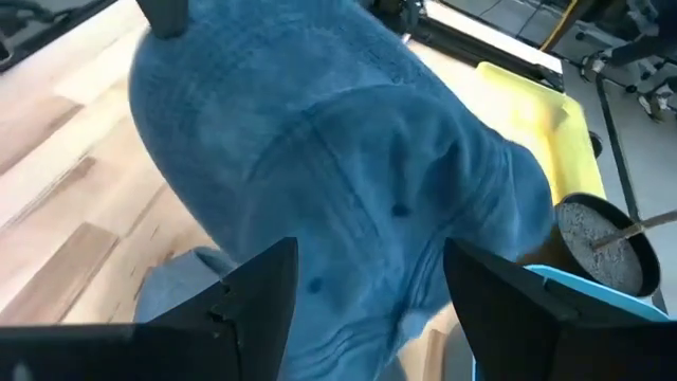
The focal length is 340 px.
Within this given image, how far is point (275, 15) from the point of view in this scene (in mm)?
145

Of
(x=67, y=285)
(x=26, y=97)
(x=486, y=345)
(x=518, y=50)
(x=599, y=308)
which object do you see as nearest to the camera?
(x=599, y=308)

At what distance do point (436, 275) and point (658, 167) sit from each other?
3.067 meters

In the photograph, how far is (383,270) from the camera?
135mm

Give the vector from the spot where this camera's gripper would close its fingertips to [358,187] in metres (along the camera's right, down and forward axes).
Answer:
(-0.006, -0.020, 0.021)

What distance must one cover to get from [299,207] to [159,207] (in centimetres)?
27.4

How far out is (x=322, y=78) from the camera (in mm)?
140

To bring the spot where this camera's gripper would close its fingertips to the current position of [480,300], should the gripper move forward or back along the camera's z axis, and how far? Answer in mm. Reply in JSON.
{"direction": "back", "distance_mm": 26}

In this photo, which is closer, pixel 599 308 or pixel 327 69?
pixel 599 308

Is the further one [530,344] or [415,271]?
[415,271]

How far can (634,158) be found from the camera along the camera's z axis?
2.334 meters

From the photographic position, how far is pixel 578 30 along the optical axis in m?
3.040

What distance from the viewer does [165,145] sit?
0.154 m

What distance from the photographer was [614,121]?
8.336 feet

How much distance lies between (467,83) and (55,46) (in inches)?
24.46

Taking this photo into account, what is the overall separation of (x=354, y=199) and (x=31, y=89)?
0.448 meters

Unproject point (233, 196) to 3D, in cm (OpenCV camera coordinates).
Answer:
(-4.8, 0.2, 14.6)

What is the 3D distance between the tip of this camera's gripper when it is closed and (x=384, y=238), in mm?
26

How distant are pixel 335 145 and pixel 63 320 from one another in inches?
11.54

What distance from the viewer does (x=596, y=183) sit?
19.12 inches

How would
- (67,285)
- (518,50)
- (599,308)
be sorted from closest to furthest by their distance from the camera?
(599,308)
(67,285)
(518,50)

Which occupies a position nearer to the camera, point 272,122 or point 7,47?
point 272,122

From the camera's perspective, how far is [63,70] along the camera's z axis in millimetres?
405

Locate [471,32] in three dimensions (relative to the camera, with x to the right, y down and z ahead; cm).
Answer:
(27.0, -34.3, 73.8)

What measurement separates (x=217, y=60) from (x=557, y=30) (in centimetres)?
290.2

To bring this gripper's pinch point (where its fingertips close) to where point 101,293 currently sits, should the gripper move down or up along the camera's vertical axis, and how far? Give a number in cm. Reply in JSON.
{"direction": "down", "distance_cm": 6.9}

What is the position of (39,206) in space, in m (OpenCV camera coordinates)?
(-0.283, 0.014, 0.315)
